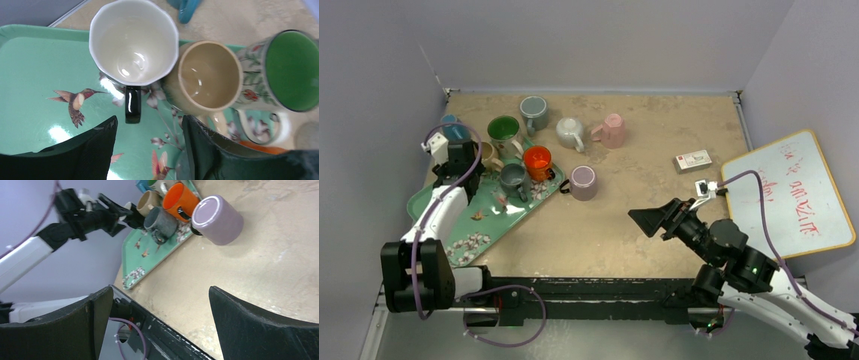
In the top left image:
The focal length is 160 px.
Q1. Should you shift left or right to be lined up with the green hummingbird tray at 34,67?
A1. Looks like left.

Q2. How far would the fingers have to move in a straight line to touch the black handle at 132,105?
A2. It measures 24 millimetres.

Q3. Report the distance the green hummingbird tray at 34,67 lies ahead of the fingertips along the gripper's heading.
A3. About 96 millimetres, forward only.

